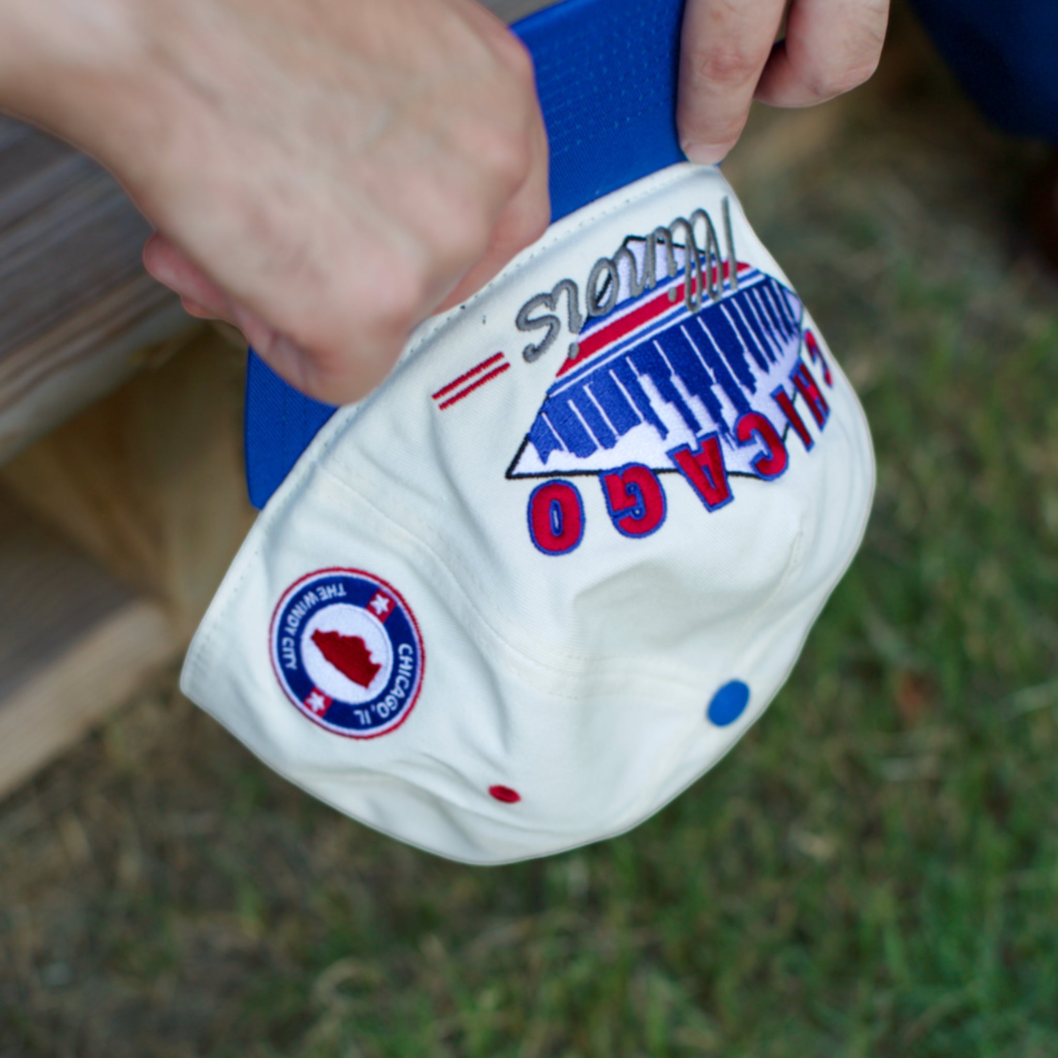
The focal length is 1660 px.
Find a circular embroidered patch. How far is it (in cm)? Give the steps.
Pixel: (347, 652)
Opposite edges: (309, 574), (387, 730)
Size in the image = √((387 - 309)² + (730 - 574)²) = 174 px
Actual size ≈ 4.7 cm
Depth = focal length · actual size / size in the image = 1660 · 4.7 / 174 = 44.8 cm
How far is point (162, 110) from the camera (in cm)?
32.7
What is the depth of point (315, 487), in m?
0.439
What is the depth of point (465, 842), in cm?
47.8
